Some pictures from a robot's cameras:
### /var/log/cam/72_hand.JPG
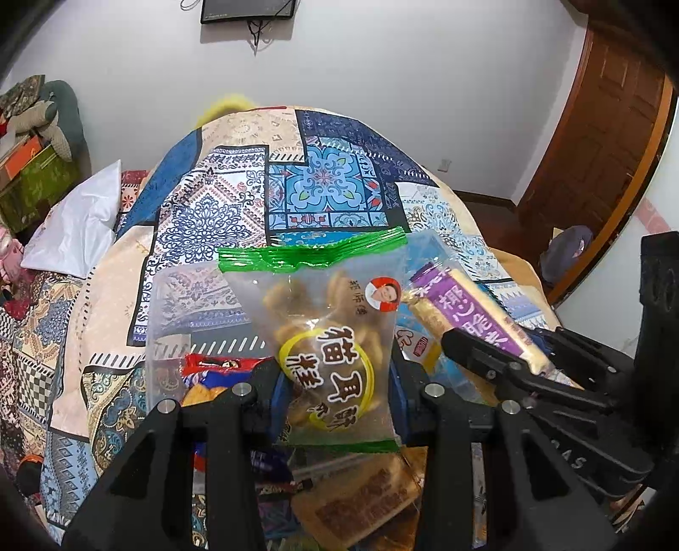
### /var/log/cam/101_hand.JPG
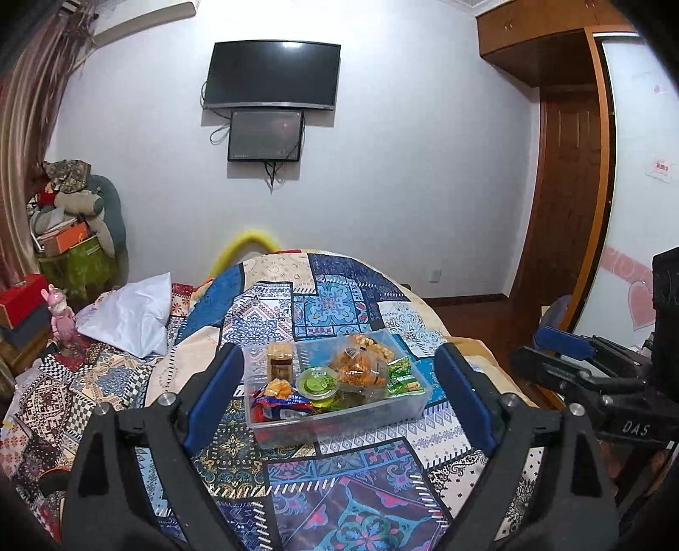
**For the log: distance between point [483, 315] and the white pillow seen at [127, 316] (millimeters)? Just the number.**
2290

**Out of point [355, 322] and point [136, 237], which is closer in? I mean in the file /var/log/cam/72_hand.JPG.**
point [355, 322]

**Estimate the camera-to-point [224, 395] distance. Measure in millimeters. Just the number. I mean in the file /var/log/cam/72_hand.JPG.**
71

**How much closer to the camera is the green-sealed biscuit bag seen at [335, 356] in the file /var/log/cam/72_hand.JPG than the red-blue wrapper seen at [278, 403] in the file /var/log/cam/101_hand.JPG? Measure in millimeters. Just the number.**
190

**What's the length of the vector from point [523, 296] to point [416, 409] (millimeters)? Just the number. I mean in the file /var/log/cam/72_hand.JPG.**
346

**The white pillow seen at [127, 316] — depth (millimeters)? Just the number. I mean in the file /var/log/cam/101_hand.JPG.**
688

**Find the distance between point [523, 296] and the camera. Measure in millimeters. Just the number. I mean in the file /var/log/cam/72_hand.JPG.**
314

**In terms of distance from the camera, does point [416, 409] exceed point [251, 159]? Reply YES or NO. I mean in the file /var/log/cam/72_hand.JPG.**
NO

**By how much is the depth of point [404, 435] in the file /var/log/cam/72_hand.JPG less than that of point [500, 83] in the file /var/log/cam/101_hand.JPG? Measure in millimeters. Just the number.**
1261

